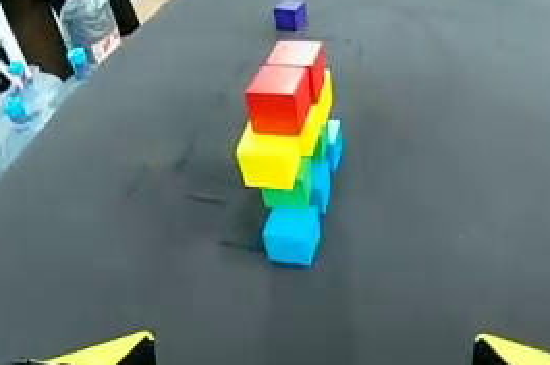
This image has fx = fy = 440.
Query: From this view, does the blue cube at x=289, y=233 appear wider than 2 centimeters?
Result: yes
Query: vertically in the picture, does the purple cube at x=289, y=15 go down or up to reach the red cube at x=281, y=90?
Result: down
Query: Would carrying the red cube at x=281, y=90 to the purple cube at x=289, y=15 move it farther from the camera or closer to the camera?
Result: farther
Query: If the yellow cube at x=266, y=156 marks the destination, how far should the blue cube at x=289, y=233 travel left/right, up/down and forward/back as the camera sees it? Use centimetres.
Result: left 1 centimeter, up 5 centimeters, back 3 centimeters
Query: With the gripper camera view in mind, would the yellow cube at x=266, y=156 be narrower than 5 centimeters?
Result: yes
